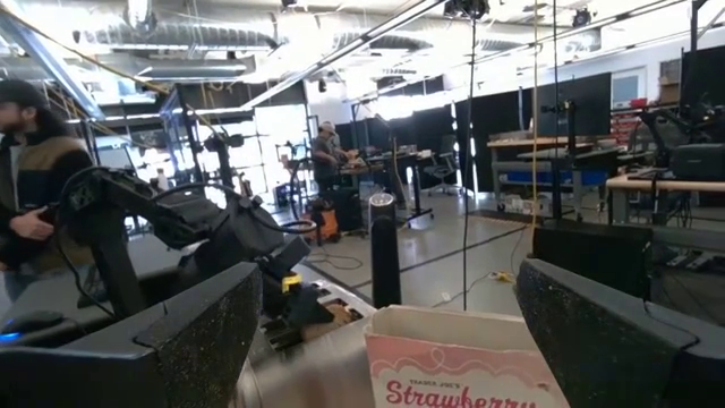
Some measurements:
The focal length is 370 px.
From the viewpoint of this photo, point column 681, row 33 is 4.32m away.
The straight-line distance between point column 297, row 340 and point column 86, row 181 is 0.40m.
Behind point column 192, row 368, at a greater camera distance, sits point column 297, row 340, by 0.44m.
